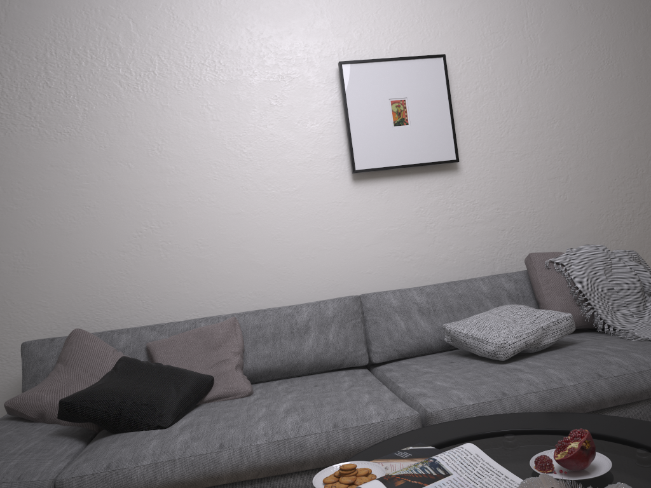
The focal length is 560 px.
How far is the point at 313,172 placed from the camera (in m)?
2.90

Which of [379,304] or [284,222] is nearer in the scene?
[379,304]

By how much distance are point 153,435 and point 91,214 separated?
133cm

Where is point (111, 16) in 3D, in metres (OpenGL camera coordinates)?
(-1.16, 1.11, -2.75)

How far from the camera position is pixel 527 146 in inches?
123

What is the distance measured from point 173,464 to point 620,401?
4.76ft

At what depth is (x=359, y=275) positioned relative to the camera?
2.93m

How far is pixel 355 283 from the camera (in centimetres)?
293

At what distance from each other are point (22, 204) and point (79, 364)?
926 mm

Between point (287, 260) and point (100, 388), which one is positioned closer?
point (100, 388)

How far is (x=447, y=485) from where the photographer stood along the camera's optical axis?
1158mm

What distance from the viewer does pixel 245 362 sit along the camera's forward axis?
242 cm

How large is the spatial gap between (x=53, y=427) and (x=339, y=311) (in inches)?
47.3

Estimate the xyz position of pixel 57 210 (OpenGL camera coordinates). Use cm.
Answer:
(-138, 17, -268)

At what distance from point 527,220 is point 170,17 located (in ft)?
7.03

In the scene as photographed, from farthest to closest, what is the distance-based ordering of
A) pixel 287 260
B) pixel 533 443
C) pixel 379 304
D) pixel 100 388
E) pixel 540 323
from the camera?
pixel 287 260
pixel 379 304
pixel 540 323
pixel 100 388
pixel 533 443

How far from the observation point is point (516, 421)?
5.06 ft

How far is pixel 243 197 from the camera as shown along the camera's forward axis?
2838 millimetres

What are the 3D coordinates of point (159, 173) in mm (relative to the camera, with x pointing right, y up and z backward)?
(-926, 352, -2771)

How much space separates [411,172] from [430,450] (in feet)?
6.00

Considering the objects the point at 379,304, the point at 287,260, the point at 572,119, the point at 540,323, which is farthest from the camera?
the point at 572,119

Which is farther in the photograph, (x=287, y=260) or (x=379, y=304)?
(x=287, y=260)

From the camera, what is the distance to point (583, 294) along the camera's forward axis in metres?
2.57
